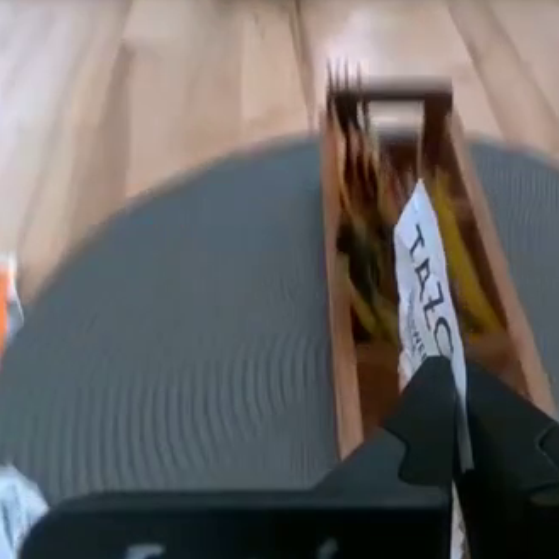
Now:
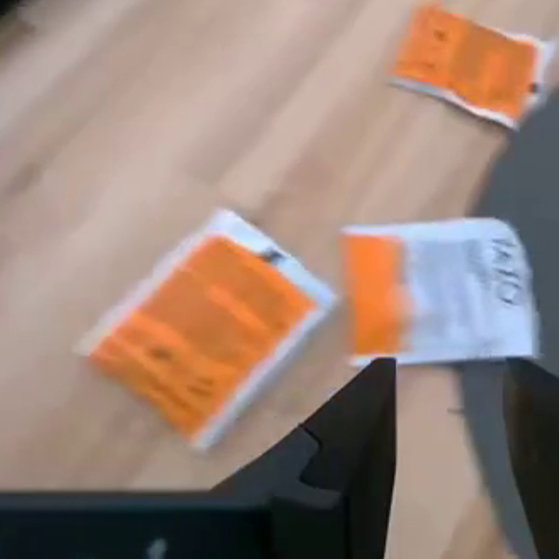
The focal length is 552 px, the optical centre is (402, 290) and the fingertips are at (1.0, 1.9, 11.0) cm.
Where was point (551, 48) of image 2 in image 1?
[14, 261]
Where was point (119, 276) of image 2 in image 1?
out of view
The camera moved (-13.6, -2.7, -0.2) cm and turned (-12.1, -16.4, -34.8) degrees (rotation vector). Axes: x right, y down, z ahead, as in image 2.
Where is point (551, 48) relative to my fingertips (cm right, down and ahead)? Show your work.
Same point in image 1: (14, 261)
Lens distortion: small
Without the rotation = (14, 261) rotated by (12.1, 16.4, 34.8) degrees = (299, -3)
Parallax in x = 299 - 551 = -252 px
Pixels from centre = 299 - 402 = -103 px
Depth = (focal length * move right - pixels from centre * move ahead) / parallax = (552 * (-13.6) - (-103) * (-0.2)) / (-252) = (-7507.2 - 20.6) / (-252) = -7527.8 / (-252) = 29.9 cm
Right of the camera = (x - centre x) * depth / focal length = (551 - 402) * 29.9 / 552 = 8.1 cm
Down from the camera = (y - centre y) * depth / focal length = (48 - 290) * 29.9 / 552 = -13.1 cm
Offset = (right, down, depth) - fingertips = (8.1, -13.1, 29.9) - (1.0, 1.9, 11.0) = (7.1, -15.0, 18.9) cm
Would the fingertips close on that exact spot? no
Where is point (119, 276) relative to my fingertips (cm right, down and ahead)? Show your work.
Same point in image 1: out of view, so can't triangulate
Depth by eye ~ 22.1 cm
Right of the camera = (x - centre x) * depth / focal length = (119 - 402) * 22.1 / 552 = -11.3 cm
Down from the camera = (y - centre y) * depth / focal length = (276 - 290) * 22.1 / 552 = -0.6 cm
Offset = (right, down, depth) - fingertips = (-11.3, -0.6, 22.1) - (1.0, 1.9, 11.0) = (-12.3, -2.5, 11.1) cm
Would the fingertips close on that exact spot? no
